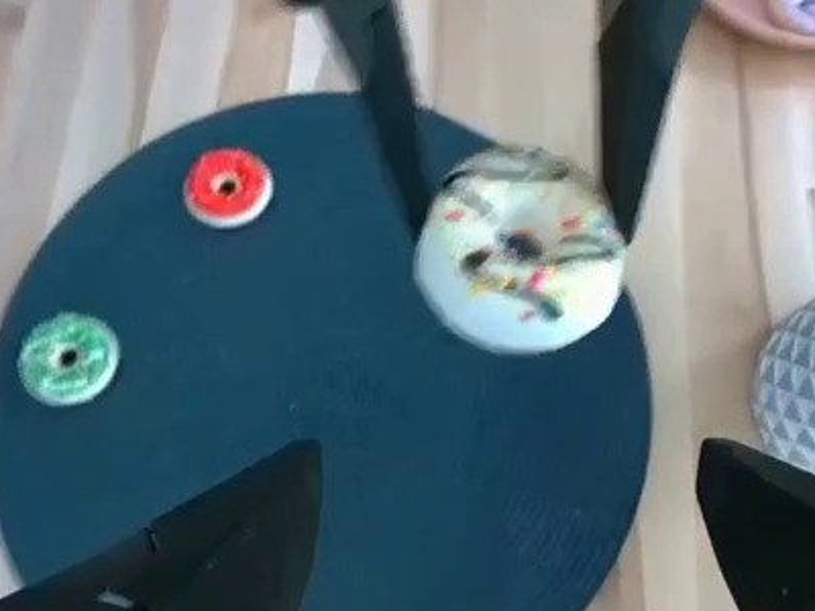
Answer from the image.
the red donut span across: 2 in.
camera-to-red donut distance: 16 in.
